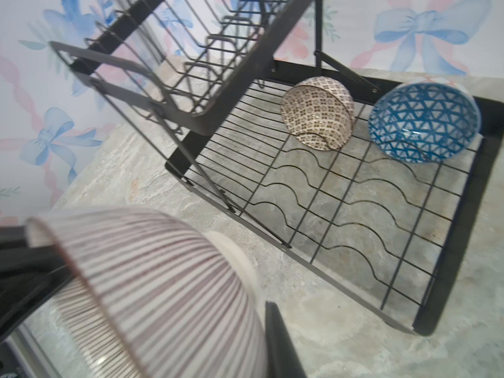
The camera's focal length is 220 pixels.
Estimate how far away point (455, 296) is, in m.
0.25
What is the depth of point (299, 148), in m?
0.38
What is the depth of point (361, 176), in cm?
33.2
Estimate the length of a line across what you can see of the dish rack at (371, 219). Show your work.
Actual span ≈ 44.0 cm
Edge pixels: (113, 23), (471, 228)
Span in the image = √((471 − 113)² + (228 − 23)²) = 413 px
